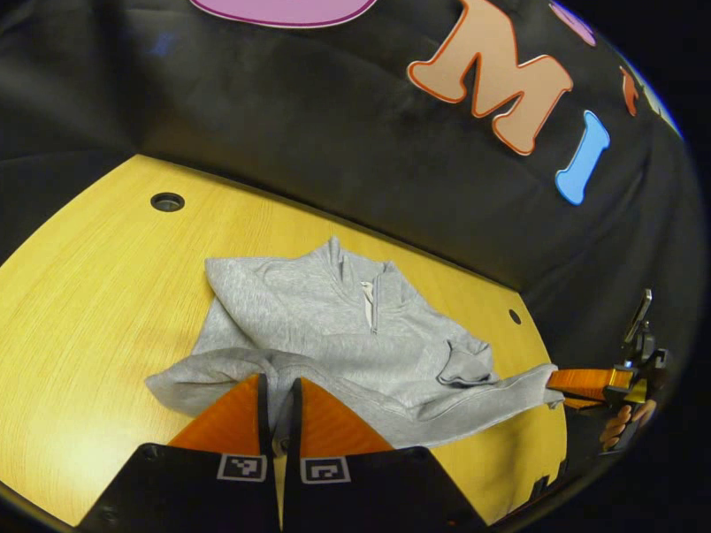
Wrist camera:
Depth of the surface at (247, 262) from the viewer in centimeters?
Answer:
Approximately 34.2 cm
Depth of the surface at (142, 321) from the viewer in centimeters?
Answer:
Approximately 23.2 cm
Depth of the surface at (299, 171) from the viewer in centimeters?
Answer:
Approximately 44.5 cm
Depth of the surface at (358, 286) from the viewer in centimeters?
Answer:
Approximately 41.4 cm
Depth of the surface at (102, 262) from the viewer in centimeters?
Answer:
Approximately 24.6 cm
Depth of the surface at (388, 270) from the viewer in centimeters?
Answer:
Approximately 47.6 cm
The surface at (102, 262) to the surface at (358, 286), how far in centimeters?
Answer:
Approximately 35.7 cm
